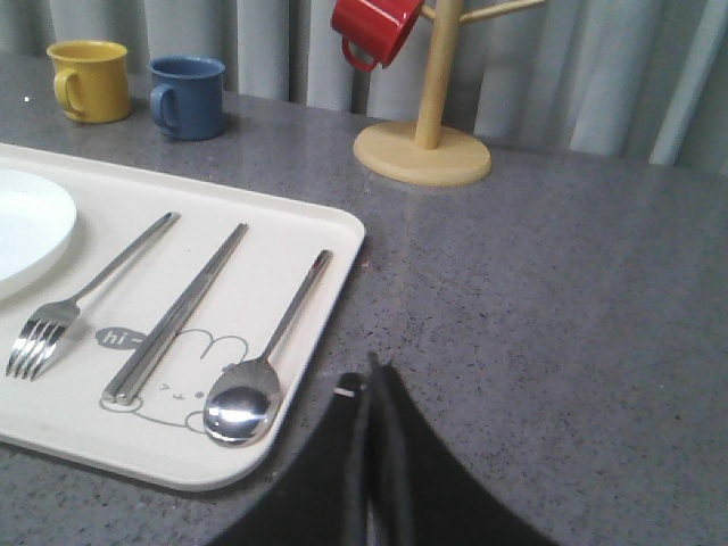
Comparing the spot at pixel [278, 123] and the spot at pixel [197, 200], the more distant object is the spot at pixel [278, 123].
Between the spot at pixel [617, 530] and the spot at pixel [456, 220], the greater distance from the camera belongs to the spot at pixel [456, 220].
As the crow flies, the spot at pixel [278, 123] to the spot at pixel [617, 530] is fifty-three centimetres.
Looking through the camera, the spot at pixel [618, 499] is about twenty-seven centimetres away.
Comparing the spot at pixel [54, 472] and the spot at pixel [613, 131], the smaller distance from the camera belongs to the spot at pixel [54, 472].
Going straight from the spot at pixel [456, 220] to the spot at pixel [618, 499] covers twenty-seven centimetres.
